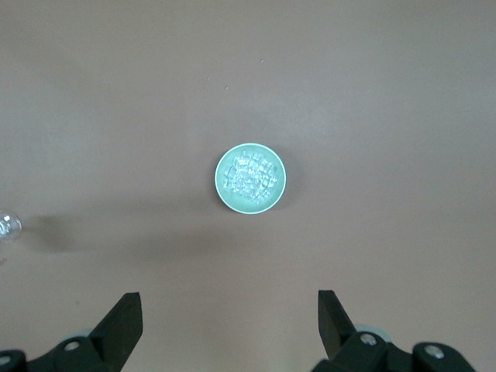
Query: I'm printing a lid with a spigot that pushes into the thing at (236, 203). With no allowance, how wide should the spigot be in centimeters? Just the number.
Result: 12.7
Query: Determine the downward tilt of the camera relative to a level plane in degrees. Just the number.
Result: 83
